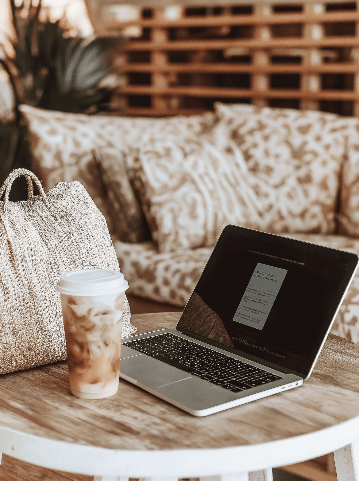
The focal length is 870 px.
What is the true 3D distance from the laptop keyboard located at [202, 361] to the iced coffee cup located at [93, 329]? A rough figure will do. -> Looks like 0.2 m.
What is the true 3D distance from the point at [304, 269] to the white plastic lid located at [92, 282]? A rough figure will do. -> Looks like 0.3 m.
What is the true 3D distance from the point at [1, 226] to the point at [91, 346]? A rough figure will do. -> Looks like 0.2 m.
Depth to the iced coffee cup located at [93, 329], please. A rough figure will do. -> Looks like 1.1 m.
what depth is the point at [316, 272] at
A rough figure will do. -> About 1.2 m.
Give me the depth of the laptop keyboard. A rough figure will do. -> Roughly 1.2 m.
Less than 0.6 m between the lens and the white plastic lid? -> No
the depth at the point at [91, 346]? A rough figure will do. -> Depth: 1.1 m.
